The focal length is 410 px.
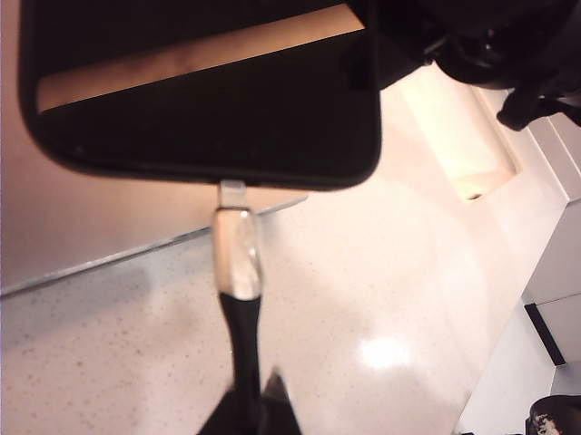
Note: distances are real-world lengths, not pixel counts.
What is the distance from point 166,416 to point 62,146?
0.458 ft

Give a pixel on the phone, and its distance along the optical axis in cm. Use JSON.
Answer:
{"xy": [204, 91], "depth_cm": 8.5}

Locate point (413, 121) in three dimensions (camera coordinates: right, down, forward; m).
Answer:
(0.148, -0.124, 0.529)

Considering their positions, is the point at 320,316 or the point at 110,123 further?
the point at 320,316

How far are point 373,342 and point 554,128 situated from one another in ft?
2.829

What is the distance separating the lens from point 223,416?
79 mm

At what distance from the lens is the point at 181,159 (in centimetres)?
8.2

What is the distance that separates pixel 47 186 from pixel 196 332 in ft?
0.300

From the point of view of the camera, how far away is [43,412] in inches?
5.73

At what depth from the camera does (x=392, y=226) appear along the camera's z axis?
14.85 inches

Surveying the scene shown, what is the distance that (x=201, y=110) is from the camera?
84 mm

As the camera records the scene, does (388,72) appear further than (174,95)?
Yes

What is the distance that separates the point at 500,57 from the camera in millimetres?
141

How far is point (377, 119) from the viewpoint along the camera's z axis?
0.104 m

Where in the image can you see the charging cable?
[239,298]

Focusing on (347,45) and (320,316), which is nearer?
(347,45)

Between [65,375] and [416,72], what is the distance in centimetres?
61.5

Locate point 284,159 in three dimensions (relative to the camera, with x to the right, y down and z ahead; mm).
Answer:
(-3, -13, 91)

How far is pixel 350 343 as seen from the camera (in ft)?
0.893
